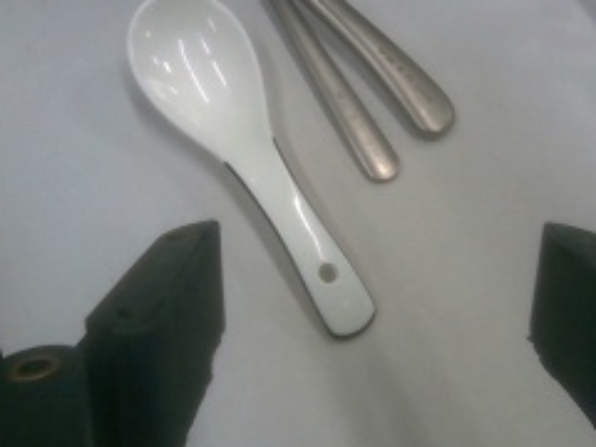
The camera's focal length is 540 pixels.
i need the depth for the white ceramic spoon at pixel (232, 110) 19.3 cm
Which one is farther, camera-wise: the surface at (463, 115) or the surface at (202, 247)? the surface at (463, 115)
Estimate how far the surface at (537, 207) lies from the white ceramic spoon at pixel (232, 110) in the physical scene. 11.2 cm
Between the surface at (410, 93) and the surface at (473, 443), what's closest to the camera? the surface at (473, 443)
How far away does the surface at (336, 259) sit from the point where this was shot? 17.7 cm
